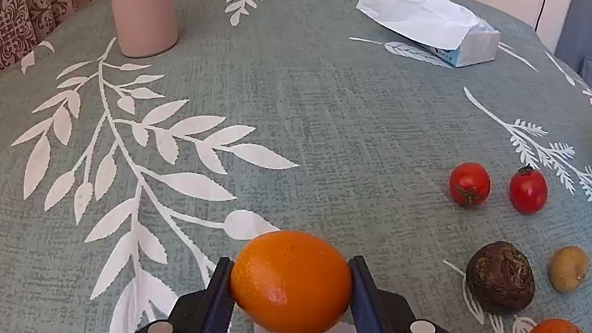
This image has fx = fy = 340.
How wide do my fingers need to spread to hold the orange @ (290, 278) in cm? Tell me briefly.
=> My estimate is 4.0 centimeters.
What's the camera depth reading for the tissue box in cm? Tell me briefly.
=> I'd estimate 30.2 centimeters.
